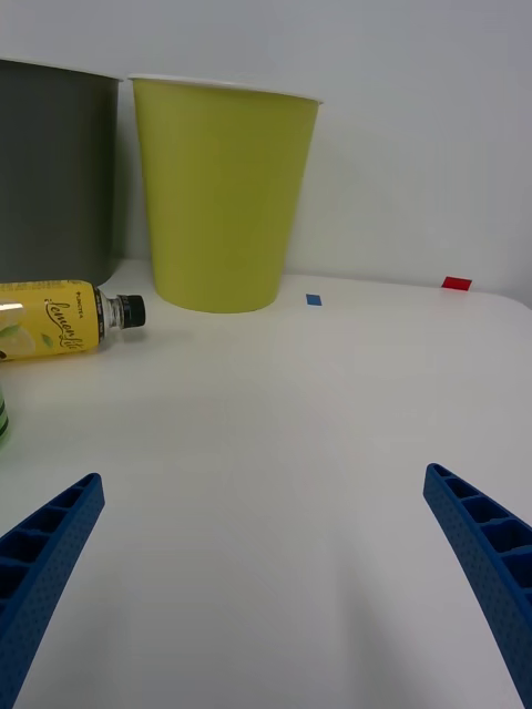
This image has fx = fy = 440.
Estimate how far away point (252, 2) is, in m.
0.492
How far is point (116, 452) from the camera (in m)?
0.290
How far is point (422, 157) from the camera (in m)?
0.584
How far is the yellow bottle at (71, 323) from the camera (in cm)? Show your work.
Real size ~ 6.3 cm
Edges: (70, 281), (73, 354)
Apparent size = sqrt((73 - 70)**2 + (354 - 281)**2) = 73 px
Distance = focal length * real size / apparent size = 440 * 6.3 / 73 = 38.0 cm
